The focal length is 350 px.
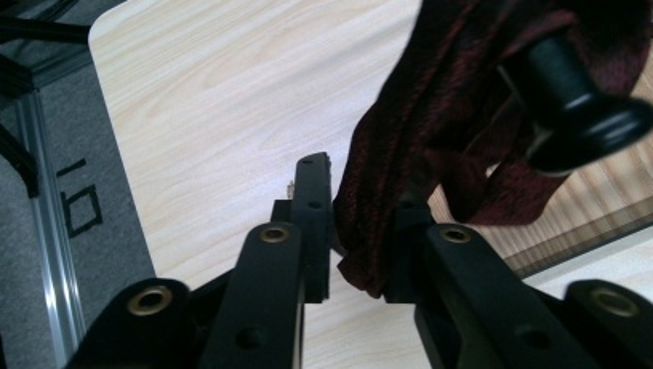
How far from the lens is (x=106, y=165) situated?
944mm

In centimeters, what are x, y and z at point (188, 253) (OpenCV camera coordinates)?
(-9.6, 4.8, 23.8)

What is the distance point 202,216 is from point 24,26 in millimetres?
1059

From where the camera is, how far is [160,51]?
27.5 cm

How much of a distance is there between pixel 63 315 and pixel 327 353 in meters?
0.981

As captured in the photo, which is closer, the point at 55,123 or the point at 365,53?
the point at 365,53

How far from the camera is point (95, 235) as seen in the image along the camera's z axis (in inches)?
35.80

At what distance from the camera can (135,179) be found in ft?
0.839

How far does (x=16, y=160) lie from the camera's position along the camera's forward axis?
36.54 inches

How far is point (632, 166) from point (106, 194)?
3.488 ft

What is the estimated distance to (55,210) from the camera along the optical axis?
940 millimetres

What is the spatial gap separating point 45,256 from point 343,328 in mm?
1048

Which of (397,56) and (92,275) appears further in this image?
(92,275)

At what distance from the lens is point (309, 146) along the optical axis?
0.242m

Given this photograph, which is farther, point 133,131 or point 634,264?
point 133,131

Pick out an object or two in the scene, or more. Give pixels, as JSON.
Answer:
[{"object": "black peg", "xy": [580, 104]}]

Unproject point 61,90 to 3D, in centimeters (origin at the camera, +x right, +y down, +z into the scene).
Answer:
(-79.6, -28.4, 101.6)

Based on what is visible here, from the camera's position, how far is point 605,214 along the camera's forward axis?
0.198 m
